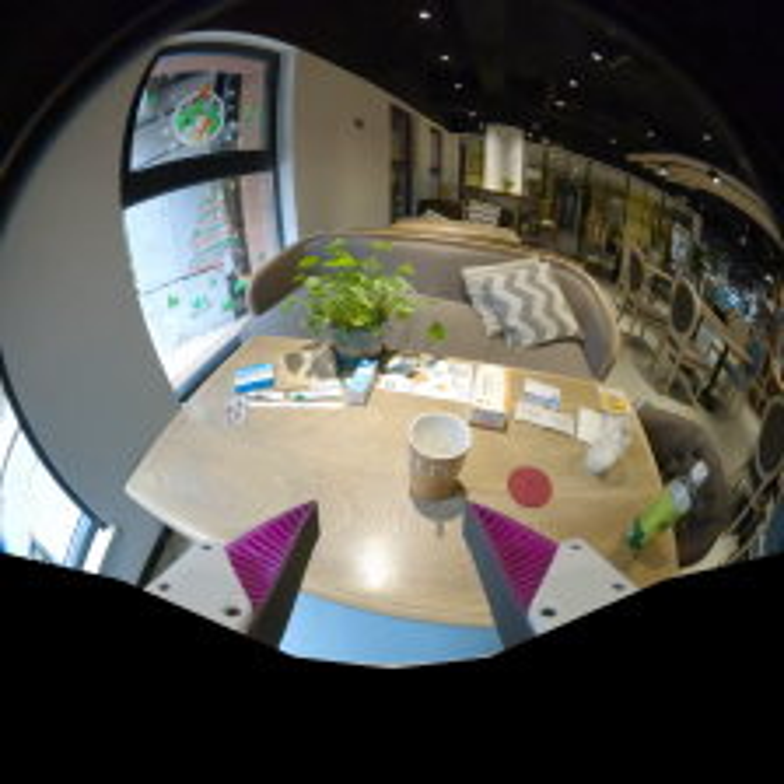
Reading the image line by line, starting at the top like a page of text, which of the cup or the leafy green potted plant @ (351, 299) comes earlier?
the leafy green potted plant
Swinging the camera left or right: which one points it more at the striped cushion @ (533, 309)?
right
